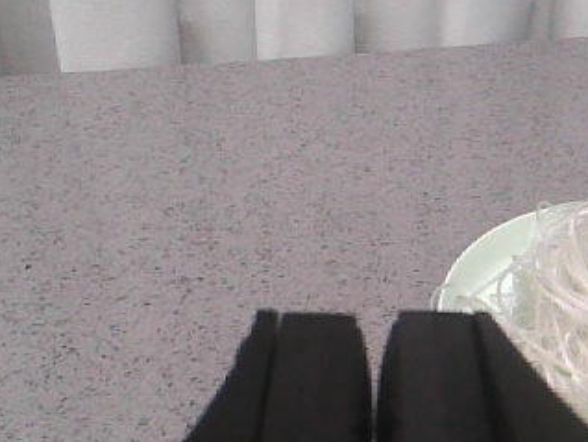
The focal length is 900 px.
The spot at pixel x=372, y=278 is farther from the camera than the spot at pixel x=134, y=413 by 6.0 centimetres.
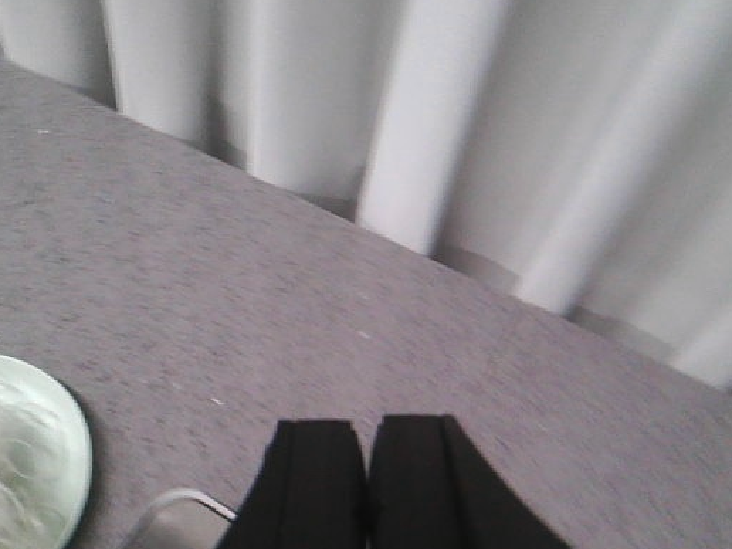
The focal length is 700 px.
The spot at pixel x=406, y=253 is farther from the camera than the spot at pixel x=216, y=525 by 19.9 centimetres.
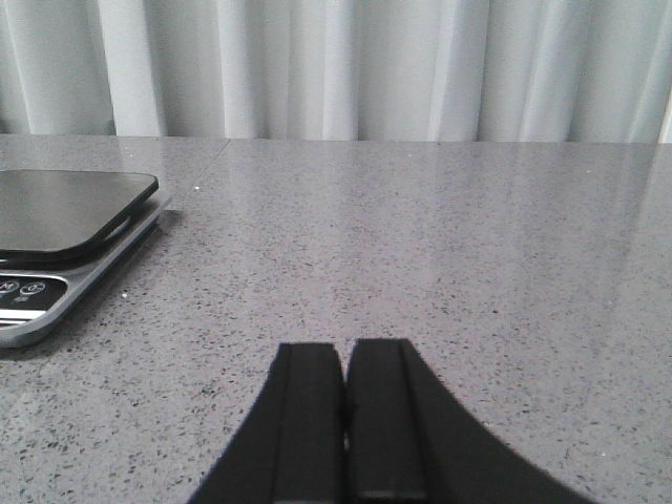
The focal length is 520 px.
The spot at pixel x=328, y=211 is farther from the camera than the spot at pixel x=390, y=252 by 7.3 centimetres.
